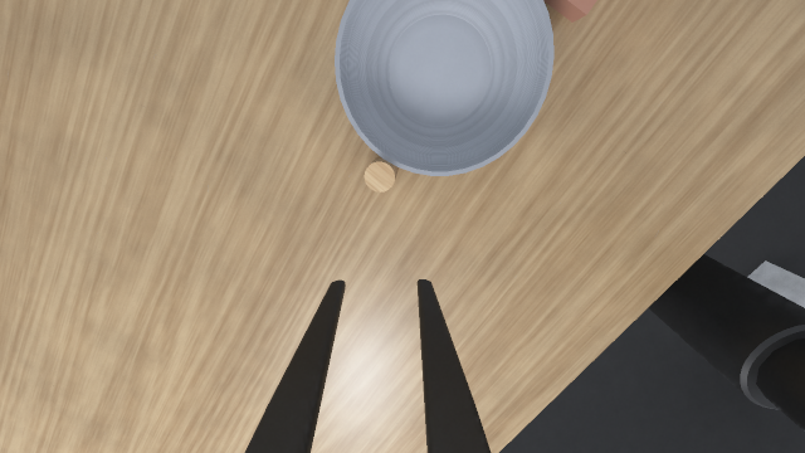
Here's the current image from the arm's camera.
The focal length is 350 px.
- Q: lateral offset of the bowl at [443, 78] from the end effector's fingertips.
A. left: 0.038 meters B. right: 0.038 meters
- B
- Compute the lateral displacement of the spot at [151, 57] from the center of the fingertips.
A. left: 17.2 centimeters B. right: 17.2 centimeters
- A
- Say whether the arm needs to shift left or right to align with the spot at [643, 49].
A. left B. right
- B
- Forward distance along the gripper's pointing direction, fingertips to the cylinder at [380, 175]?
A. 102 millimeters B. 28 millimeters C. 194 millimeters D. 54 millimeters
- A
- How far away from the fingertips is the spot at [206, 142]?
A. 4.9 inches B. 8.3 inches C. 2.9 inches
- B
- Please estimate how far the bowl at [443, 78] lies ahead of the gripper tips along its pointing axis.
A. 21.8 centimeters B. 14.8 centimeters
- B
